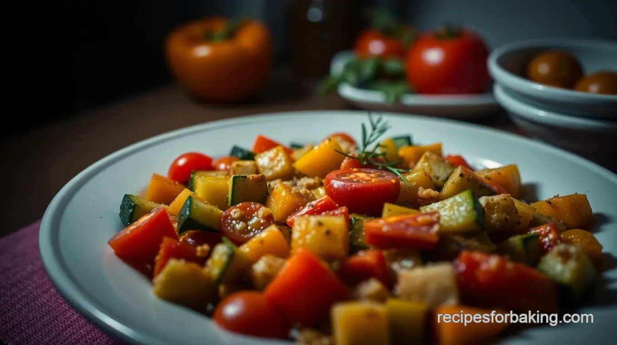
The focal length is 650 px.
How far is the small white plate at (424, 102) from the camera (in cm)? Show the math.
Edges: (330, 64), (494, 113)
Physical span ≈ 14.2 cm
Apparent span = sqrt((494 - 330)^2 + (113 - 64)^2) = 171 px
Distance from the camera = focal length * physical span / apparent span = 650 * 14.2 / 171 = 54.0 cm
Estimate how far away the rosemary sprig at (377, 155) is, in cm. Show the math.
Edges: (348, 153), (408, 187)
Physical span ≈ 3.9 cm
Apparent span = sqrt((408 - 348)^2 + (187 - 153)^2) = 69 px
Distance from the camera = focal length * physical span / apparent span = 650 * 3.9 / 69 = 36.7 cm
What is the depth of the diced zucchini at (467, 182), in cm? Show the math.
Edges: (440, 192), (496, 190)
Physical span ≈ 2.8 cm
Apparent span = sqrt((496 - 440)^2 + (192 - 190)^2) = 56 px
Distance from the camera = focal length * physical span / apparent span = 650 * 2.8 / 56 = 32.5 cm
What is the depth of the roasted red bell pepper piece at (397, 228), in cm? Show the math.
Edges: (364, 229), (439, 229)
Physical span ≈ 3.2 cm
Apparent span = 439 - 364 = 75 px
Distance from the camera = focal length * physical span / apparent span = 650 * 3.2 / 75 = 27.7 cm
